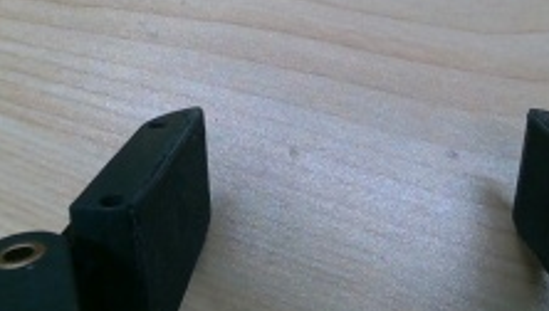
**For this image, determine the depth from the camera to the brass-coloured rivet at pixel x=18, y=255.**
6.8 centimeters.

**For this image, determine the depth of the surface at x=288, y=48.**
12.7 centimeters.

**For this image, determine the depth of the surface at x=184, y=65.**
12.7 centimeters.

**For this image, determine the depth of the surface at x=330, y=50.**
12.6 centimeters.

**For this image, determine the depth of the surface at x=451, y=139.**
11.4 centimeters.

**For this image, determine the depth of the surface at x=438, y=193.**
10.9 centimeters.

